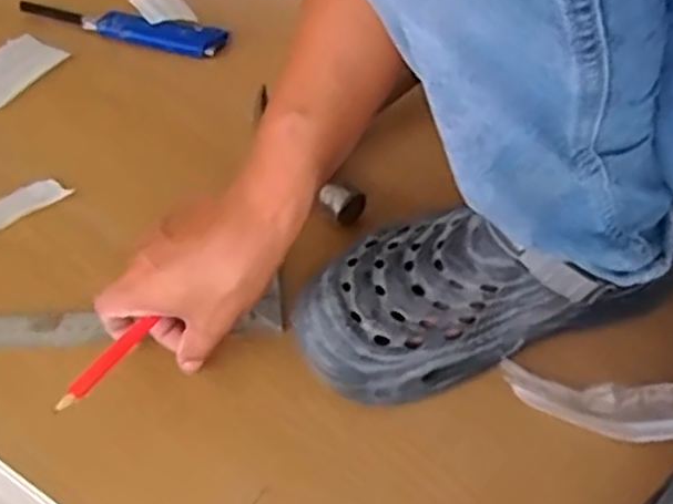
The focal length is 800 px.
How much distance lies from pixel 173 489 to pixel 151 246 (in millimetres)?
250

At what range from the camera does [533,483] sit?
530mm

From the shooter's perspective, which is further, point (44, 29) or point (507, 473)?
point (44, 29)

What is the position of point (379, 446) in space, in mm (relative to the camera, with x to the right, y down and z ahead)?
(29, 133, 547)

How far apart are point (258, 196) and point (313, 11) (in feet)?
0.359

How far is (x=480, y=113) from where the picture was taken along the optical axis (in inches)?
14.31

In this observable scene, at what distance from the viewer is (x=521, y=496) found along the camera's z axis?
20.69 inches

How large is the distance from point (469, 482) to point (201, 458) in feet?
0.754

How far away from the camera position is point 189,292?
468 millimetres

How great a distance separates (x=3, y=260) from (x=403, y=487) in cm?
51.2

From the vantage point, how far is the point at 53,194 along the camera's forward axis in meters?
0.632

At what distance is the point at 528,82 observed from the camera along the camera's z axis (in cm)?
32.8

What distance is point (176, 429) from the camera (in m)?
0.646

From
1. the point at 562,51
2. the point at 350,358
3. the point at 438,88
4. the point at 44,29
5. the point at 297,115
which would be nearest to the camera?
the point at 562,51

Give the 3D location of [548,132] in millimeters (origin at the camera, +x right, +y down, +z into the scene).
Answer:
(97, -55, 376)

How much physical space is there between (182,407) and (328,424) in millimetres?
156

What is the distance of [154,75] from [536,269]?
1.785ft

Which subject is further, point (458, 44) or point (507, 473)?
point (507, 473)

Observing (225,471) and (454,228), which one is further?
(225,471)

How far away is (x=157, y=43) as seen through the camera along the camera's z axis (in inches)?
29.64

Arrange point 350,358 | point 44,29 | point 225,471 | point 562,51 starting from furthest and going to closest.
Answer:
point 44,29
point 225,471
point 350,358
point 562,51

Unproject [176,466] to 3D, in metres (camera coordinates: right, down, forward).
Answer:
(-0.130, 0.175, 0.639)

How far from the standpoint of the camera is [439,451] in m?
0.542
